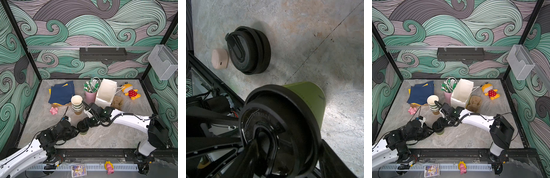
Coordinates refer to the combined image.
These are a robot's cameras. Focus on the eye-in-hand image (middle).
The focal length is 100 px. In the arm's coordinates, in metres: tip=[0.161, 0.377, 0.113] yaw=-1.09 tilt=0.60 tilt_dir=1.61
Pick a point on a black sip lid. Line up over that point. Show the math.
Black sip lid: pixel (286, 107)
Spot straight below the gripper: (286, 144)
Offset right in the picture ≈ 0.006 m
Offset up in the picture ≈ 0.040 m
Picture right, in the arm's axes = (cos(yaw), sin(yaw)) = (cos(-1.09), sin(-1.09)) = (0.462, -0.887)
Picture up, in the arm's axes = (-sin(yaw), cos(yaw)) = (0.887, 0.462)
Move = offset right × picture right + offset up × picture up = 0.006 × (0.462, -0.887) + 0.040 × (0.887, 0.462) = (0.038, 0.013) m
Target = tip + move = (0.161, 0.377) + (0.038, 0.013) = (0.199, 0.390) m
Length of the move = √(0.038² + 0.013²) = 0.040 m
Lined up already (within 0.02 m)? 0.040 ≥ 0.02, so no
